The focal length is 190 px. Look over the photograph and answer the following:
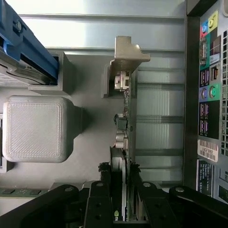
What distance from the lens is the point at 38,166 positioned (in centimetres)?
21.3

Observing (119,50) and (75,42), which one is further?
(75,42)

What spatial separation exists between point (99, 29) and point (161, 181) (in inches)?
7.74

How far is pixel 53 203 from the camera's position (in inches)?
3.40

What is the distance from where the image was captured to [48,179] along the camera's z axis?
213 millimetres

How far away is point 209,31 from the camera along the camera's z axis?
0.192 meters

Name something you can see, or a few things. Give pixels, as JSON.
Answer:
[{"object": "gpu", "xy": [124, 118]}]

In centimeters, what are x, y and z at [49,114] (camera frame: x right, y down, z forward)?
(-2.6, 0.0, 7.5)

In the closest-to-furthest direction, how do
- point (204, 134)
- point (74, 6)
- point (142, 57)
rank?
1. point (142, 57)
2. point (204, 134)
3. point (74, 6)

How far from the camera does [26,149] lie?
75 mm

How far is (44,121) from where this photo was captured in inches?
2.96

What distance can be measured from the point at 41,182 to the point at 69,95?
0.105 meters

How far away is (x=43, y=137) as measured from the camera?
0.247ft

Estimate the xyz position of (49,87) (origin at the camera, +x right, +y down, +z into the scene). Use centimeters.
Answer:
(-6.1, -2.5, 17.6)

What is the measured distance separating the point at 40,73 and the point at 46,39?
9.8 centimetres

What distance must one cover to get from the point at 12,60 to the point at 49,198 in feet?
0.253

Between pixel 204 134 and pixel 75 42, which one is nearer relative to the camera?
pixel 204 134

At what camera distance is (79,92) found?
216 millimetres
